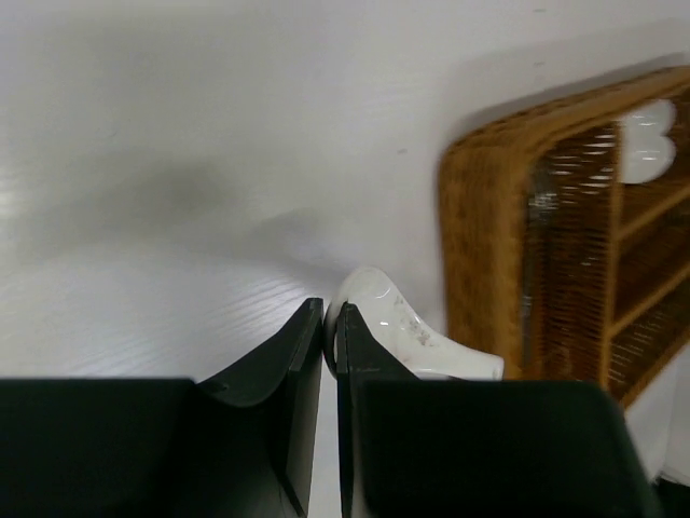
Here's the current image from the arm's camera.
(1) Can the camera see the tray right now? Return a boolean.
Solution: true
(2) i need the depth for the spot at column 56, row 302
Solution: In camera coordinates, the spot at column 56, row 302 has a depth of 163 mm.
